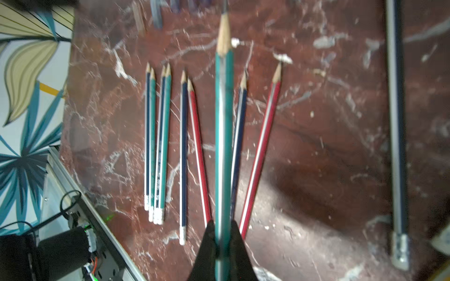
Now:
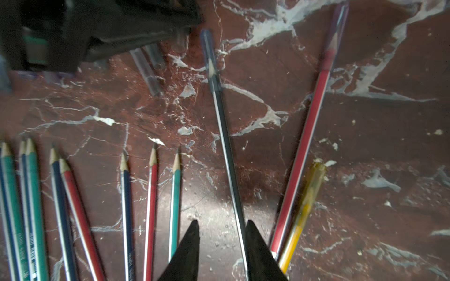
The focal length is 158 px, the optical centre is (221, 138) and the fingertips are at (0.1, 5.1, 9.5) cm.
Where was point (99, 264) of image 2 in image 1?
[205, 179]
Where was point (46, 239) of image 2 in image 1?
[168, 149]
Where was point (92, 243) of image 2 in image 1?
[202, 159]
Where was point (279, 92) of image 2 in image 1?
out of view
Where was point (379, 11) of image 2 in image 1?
out of view
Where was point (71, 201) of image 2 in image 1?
[192, 117]
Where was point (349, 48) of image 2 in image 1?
out of view
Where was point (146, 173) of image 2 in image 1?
[265, 94]
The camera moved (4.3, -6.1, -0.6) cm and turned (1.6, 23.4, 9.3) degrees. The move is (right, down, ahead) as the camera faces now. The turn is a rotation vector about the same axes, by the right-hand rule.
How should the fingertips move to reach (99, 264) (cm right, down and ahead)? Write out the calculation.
Match in image 1: (205, 179)
Lens distortion: small
With the camera's turn undone = (205, 179) rotated by (-1.6, -23.4, -9.3) degrees = (141, 198)
Disparity in y = 198 - 264 = -66 px
Pixels from centre = 198 - 138 = 60 px
Depth = (focal length × move down - pixels from centre × move ahead) / disparity = (158 × (-6.1) - 60 × (-0.6)) / (-66) = (-963.8 - (-36)) / (-66) = -927.8 / (-66) = 14.1 cm
Right of the camera ≈ -10.9 cm
Down from the camera ≈ 10.5 cm
From the fingertips = (right, down, depth) - fingertips = (-10.9, 10.5, 14.1) - (0.1, 5.1, 9.5) = (-11.0, 5.4, 4.6) cm
Would the fingertips close on that exact spot? no
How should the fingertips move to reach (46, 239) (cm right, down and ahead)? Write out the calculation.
Match in image 1: (168, 149)
Lens distortion: small, but non-square pixels can throw off triangulation
Depth ≈ 16.0 cm
Right of the camera ≈ -17.7 cm
Down from the camera ≈ 9.6 cm
From the fingertips = (right, down, depth) - fingertips = (-17.7, 9.6, 16.0) - (0.1, 5.1, 9.5) = (-17.8, 4.5, 6.5) cm
Would the fingertips close on that exact spot? no
